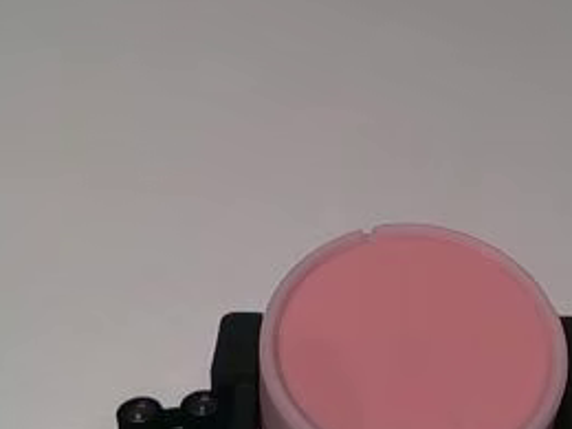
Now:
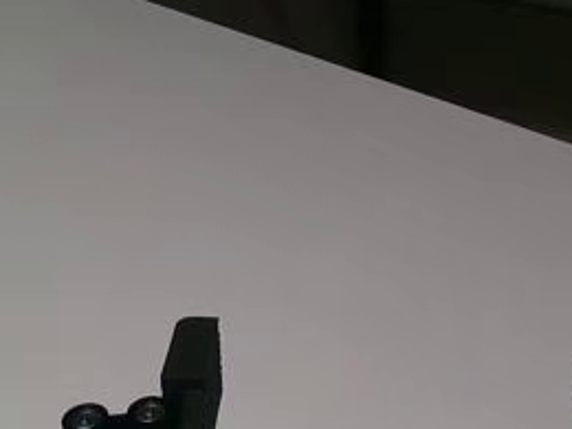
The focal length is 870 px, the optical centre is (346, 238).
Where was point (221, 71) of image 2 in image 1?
out of view
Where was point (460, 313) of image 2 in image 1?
[567, 44]
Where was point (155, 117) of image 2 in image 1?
out of view
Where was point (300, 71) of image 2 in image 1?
out of view
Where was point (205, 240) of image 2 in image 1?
out of view
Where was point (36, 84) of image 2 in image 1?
out of view
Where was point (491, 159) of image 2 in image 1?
out of view
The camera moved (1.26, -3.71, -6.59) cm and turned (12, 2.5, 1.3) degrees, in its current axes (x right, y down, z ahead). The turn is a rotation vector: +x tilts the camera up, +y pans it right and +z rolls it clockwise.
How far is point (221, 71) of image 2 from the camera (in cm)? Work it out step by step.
In image 1: out of view, so can't triangulate
Estimated depth ≈ 49.0 cm
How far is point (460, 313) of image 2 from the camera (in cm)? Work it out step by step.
In image 1: (567, 44)
Lens distortion: small
With the camera's turn undone = (567, 44) rotated by (-12, -2.5, -1.3) degrees = (520, 226)
Disparity in y = 226 − 313 = -87 px
Pixels from centre = 226 − 238 = -12 px
Depth = (focal length × move down − pixels from centre × move ahead) ÷ disparity = (870 × (-3.71) − (-12) × (-6.59)) ÷ (-87) = (-3227.7 − 79.08) ÷ (-87) = -3306.78 ÷ (-87) = 38.0 cm
